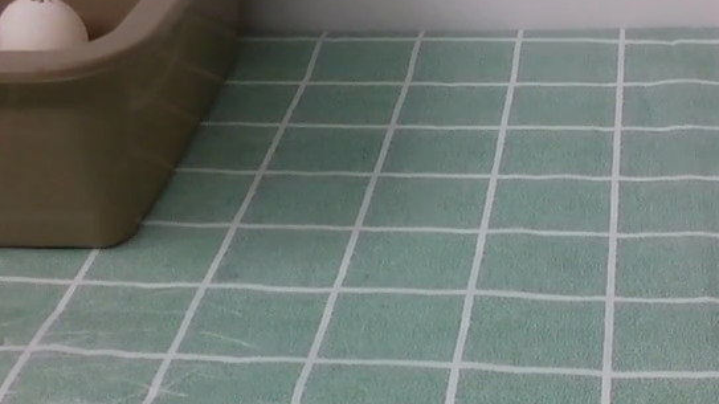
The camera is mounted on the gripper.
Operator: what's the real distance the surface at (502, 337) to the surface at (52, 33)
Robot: 278mm
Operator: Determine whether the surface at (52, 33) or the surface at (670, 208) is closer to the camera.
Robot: the surface at (670, 208)
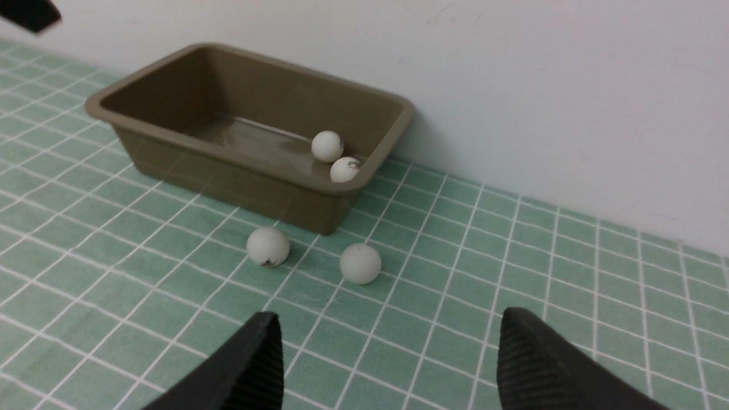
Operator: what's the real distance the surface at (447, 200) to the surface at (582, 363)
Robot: 549mm
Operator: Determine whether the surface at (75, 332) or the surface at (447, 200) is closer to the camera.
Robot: the surface at (75, 332)
